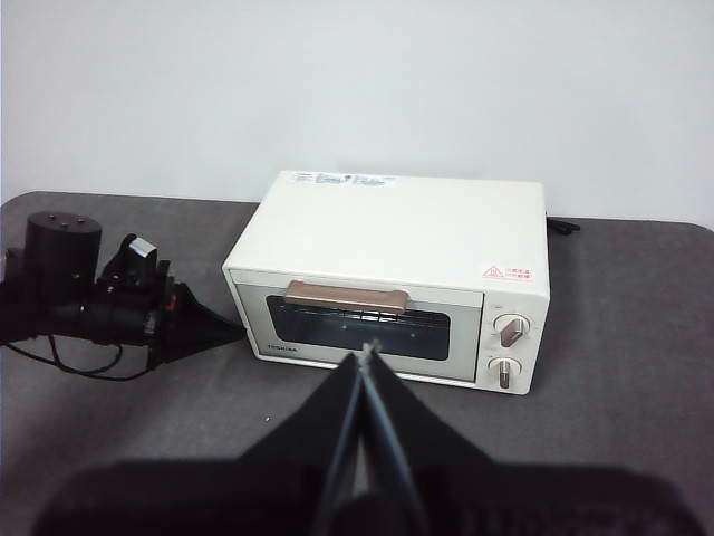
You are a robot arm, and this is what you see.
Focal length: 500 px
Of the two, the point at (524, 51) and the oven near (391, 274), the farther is the point at (524, 51).
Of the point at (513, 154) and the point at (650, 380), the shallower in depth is the point at (650, 380).
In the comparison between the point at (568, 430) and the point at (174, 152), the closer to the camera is the point at (568, 430).
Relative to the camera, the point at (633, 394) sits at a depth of sixty-five centimetres.
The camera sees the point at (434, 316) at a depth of fifty-six centimetres.
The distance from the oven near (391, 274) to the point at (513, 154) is forty-one centimetres.
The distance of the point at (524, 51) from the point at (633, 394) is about forty-nine centimetres.
